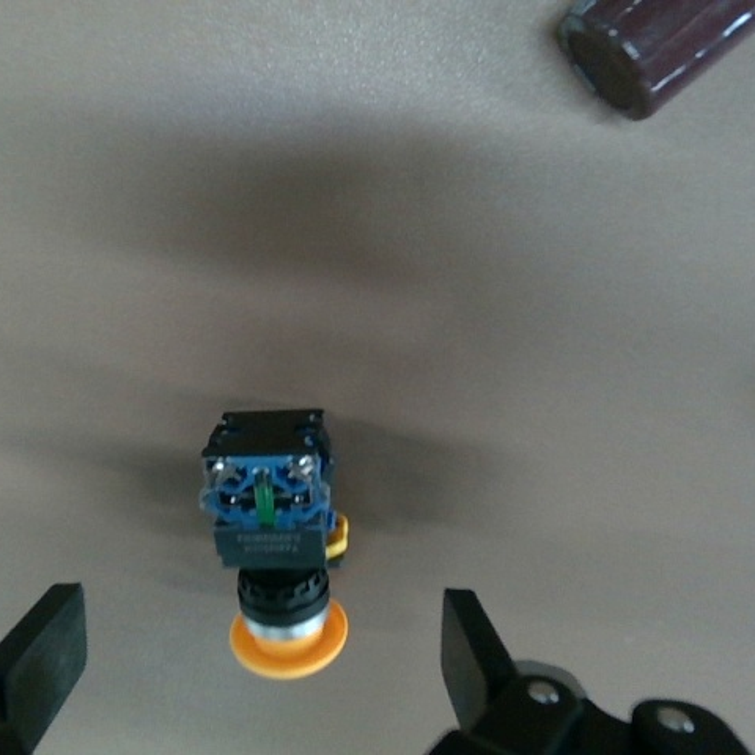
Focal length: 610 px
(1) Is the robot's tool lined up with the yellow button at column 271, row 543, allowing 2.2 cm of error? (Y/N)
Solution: Y
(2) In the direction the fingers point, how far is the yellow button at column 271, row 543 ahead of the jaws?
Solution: Around 1.2 cm
